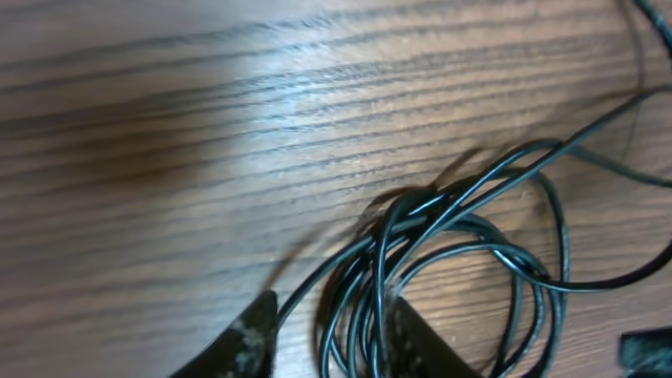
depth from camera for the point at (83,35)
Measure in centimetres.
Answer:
10.3 centimetres
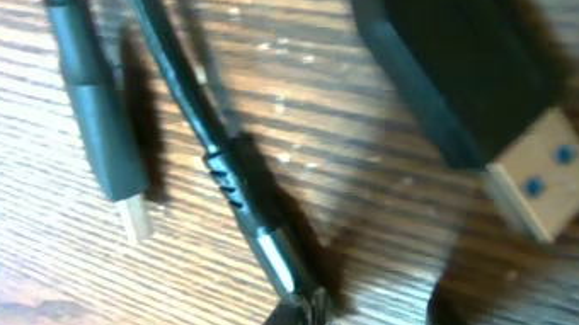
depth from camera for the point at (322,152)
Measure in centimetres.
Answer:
9.1 centimetres
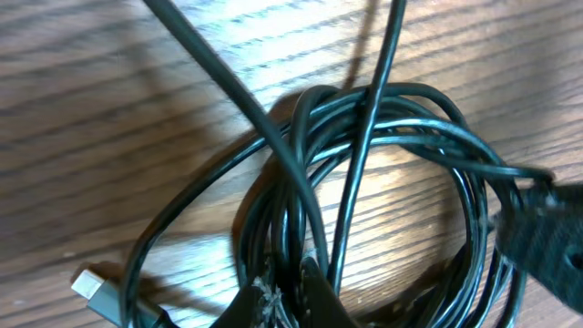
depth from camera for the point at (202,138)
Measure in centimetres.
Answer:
9.8 centimetres
